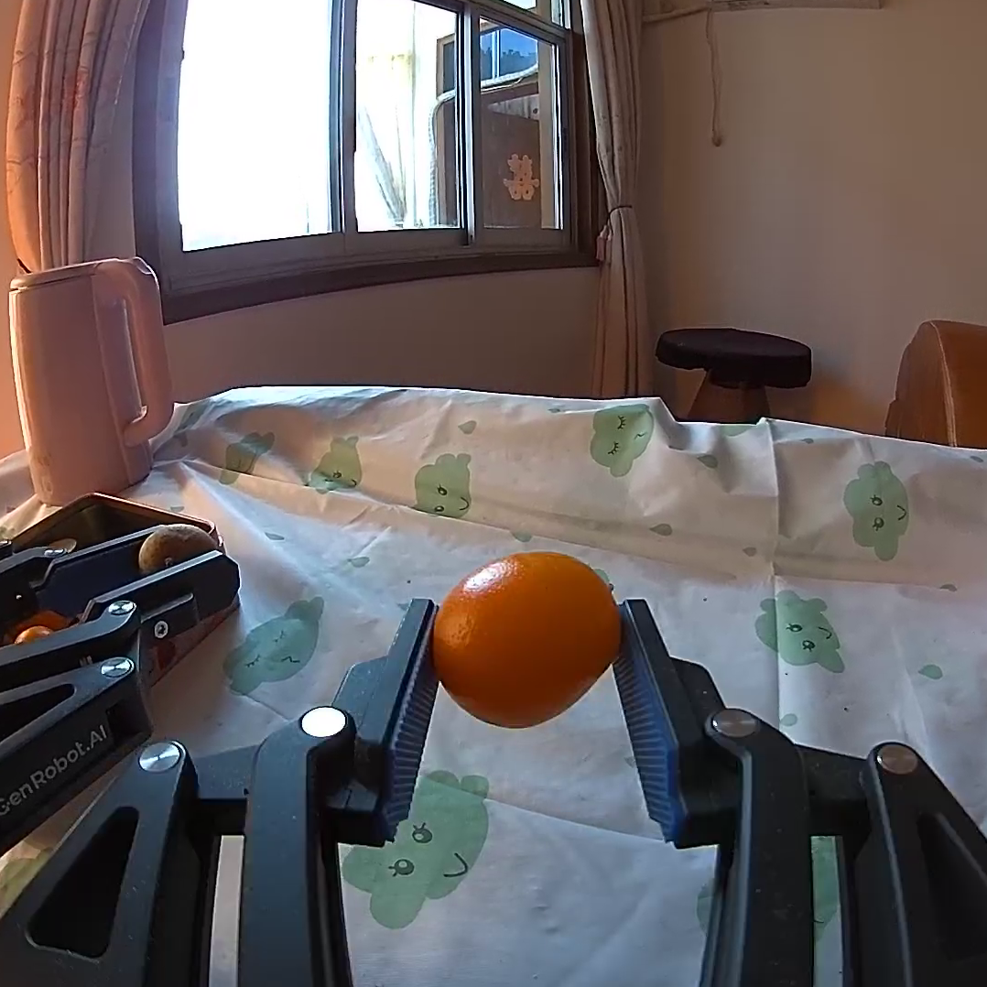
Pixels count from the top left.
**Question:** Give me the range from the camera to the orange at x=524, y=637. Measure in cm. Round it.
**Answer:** It's 10 centimetres away.

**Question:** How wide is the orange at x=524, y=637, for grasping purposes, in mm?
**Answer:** My estimate is 37 millimetres.

